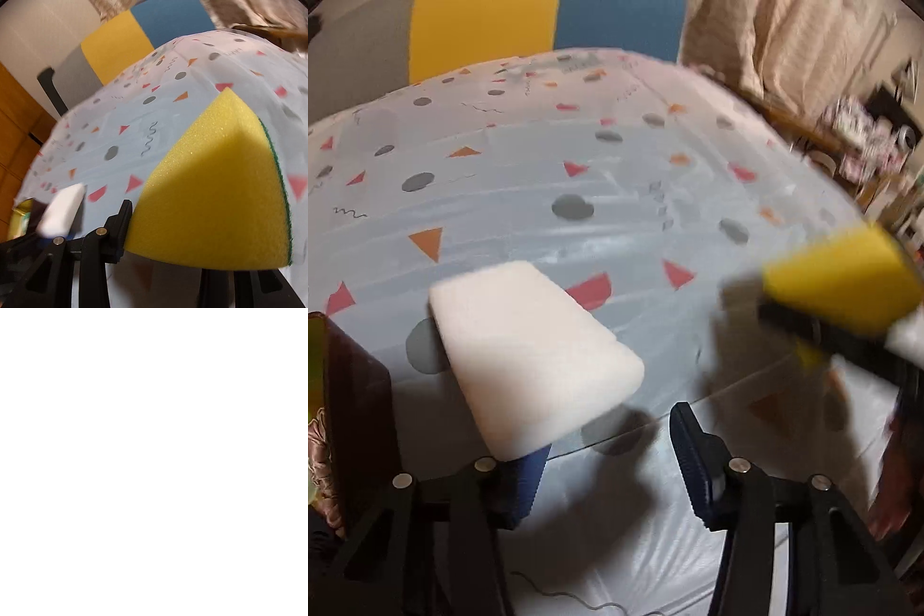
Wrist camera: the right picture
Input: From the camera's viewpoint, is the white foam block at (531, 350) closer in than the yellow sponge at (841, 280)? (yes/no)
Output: yes
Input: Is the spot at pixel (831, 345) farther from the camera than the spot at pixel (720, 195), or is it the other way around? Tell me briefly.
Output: The more distant is the spot at pixel (720, 195).
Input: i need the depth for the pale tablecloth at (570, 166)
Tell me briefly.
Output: Its depth is about 236 millimetres.
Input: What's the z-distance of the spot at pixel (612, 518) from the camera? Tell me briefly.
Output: Approximately 104 millimetres.
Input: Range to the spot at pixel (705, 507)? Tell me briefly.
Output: It's 63 millimetres away.
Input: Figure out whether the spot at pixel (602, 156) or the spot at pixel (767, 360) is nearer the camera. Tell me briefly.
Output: Pretty sure it's the spot at pixel (767, 360).
